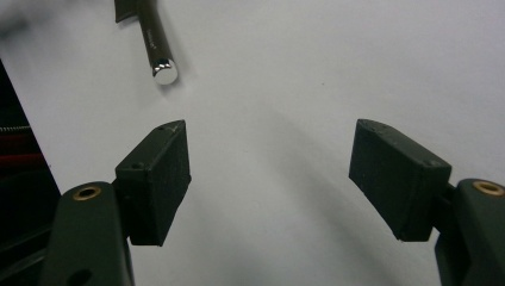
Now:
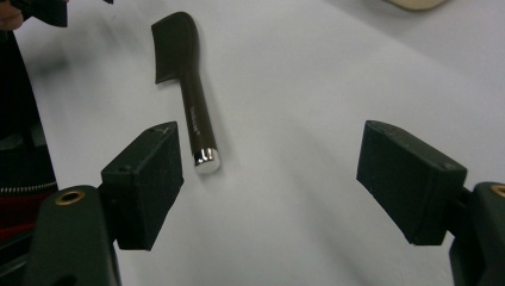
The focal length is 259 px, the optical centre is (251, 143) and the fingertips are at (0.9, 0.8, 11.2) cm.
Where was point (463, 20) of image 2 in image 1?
out of view
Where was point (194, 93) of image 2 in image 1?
[151, 19]
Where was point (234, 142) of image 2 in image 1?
[191, 60]
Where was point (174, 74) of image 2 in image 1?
[133, 10]
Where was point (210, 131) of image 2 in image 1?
[167, 47]
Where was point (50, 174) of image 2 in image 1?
[23, 122]
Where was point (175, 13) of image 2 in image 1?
out of view
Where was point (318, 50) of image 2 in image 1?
out of view
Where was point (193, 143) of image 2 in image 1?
[151, 56]
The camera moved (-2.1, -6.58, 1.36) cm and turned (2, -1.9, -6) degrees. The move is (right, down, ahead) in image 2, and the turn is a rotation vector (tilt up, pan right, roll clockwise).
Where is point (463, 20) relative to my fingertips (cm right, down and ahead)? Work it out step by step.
Same point in image 1: out of view, so can't triangulate
Depth ≈ 19.5 cm
Right of the camera = (x - centre x) · depth / focal length = (463 - 251) · 19.5 / 259 = 16.0 cm
Down from the camera = (y - centre y) · depth / focal length = (20 - 143) · 19.5 / 259 = -9.3 cm
Offset = (right, down, depth) - fingertips = (16.0, -9.3, 19.5) - (0.9, 0.8, 11.2) = (15.1, -10.1, 8.3) cm
Would closing now pinch that exact spot? no
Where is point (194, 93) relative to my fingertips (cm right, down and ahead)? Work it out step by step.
Same point in image 1: (151, 19)
Lens distortion: small
Without the rotation = (151, 19) rotated by (-2, 1.9, 6) degrees = (175, 22)
Disparity in y = 22 - 93 = -71 px
Pixels from centre = 22 - 143 = -121 px
Depth = (focal length · move down - pixels from centre · move ahead) / disparity = (259 · (-6.58) - (-121) · 1.36) / (-71) = (-1704.22 - (-164.56)) / (-71) = -1539.66 / (-71) = 21.7 cm
Right of the camera = (x - centre x) · depth / focal length = (194 - 251) · 21.7 / 259 = -4.8 cm
Down from the camera = (y - centre y) · depth / focal length = (93 - 143) · 21.7 / 259 = -4.2 cm
Offset = (right, down, depth) - fingertips = (-4.8, -4.2, 21.7) - (0.9, 0.8, 11.2) = (-5.7, -5.0, 10.5) cm
Would closing now pinch that exact spot? no
